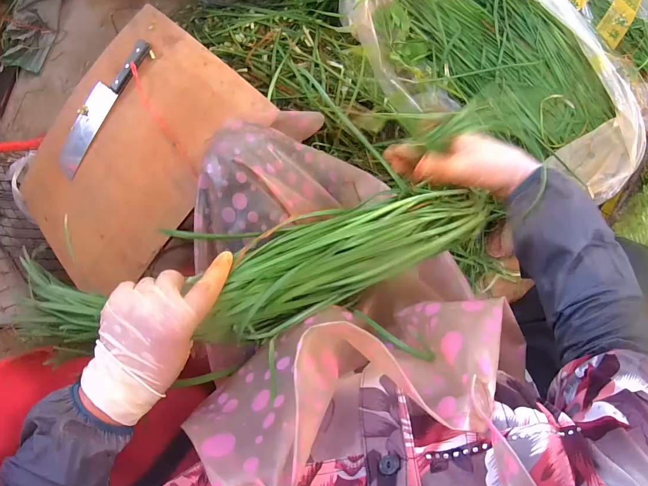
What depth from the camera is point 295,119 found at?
0.509 m

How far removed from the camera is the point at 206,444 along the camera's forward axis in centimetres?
19.6

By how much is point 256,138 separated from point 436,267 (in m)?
0.273

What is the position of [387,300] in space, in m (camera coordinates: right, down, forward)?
(0.070, 0.063, 0.389)

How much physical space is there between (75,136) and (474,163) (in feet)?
2.056

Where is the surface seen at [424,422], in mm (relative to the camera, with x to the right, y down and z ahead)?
(62, 109, 194)

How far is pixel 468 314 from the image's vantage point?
0.793 ft

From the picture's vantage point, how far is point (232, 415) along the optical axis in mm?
233

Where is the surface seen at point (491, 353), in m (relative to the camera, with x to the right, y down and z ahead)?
(0.112, 0.073, 0.214)

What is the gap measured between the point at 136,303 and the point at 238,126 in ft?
0.736

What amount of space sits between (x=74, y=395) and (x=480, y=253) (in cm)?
69.6

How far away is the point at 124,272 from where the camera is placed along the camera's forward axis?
504 mm

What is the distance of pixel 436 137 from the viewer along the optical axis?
329mm

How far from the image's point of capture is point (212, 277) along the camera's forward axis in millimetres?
268

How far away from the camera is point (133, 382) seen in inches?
8.88

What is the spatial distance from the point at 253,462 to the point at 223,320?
127mm

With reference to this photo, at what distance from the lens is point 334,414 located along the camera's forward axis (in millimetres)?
206

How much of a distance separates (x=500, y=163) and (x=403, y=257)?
0.128 meters
